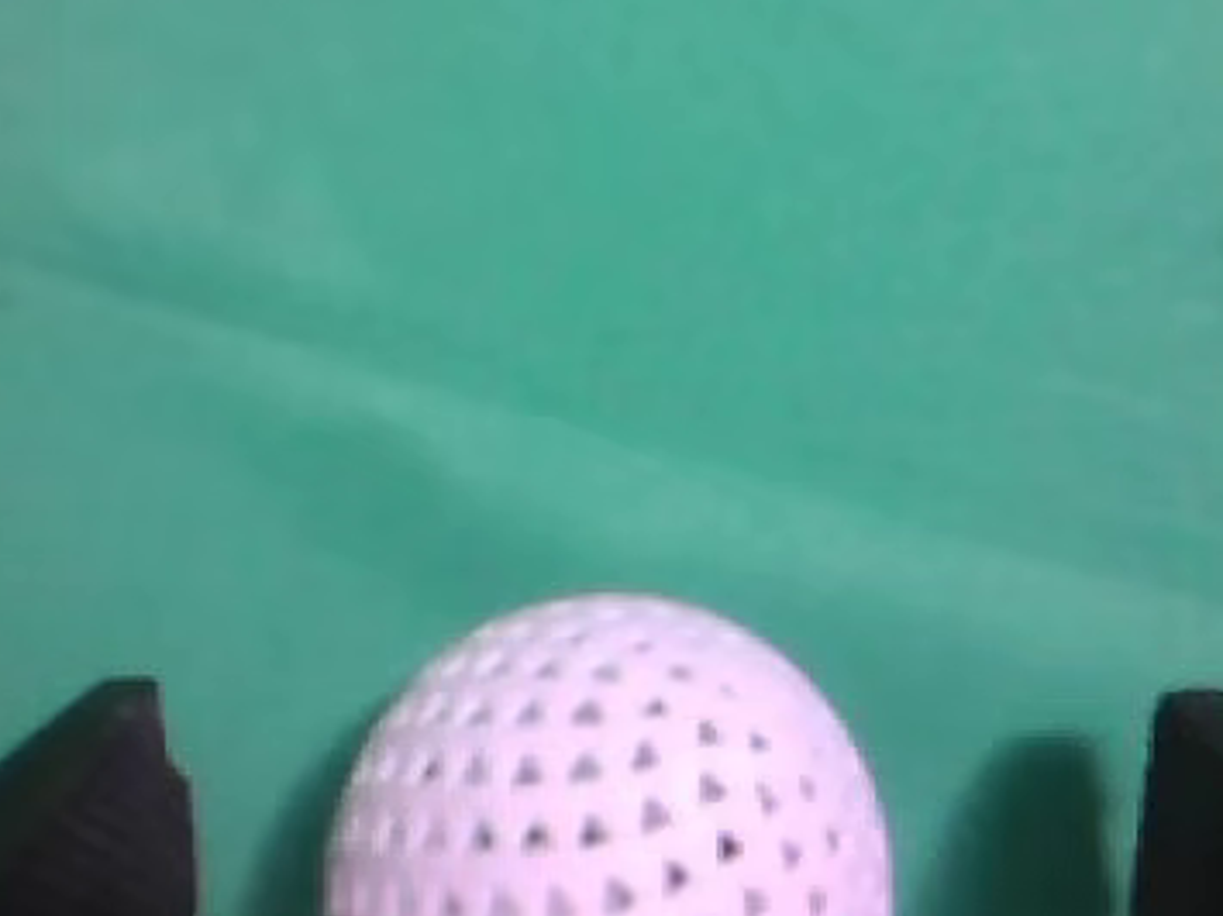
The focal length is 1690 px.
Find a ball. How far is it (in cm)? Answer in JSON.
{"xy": [611, 869], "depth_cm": 11.1}
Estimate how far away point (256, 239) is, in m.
0.152
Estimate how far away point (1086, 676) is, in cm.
14.6
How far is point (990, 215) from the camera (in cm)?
14.8
